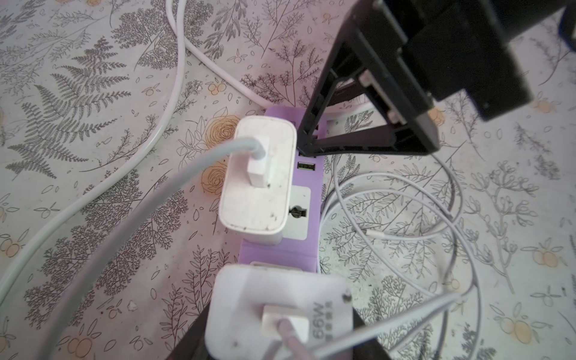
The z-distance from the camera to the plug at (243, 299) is 0.069 metres.
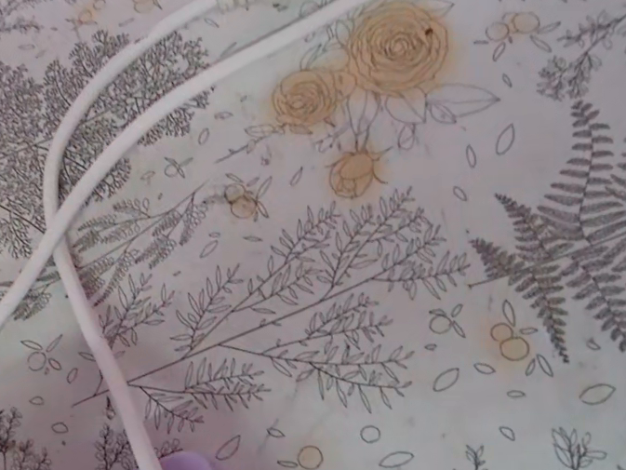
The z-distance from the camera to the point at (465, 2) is 0.299 metres.
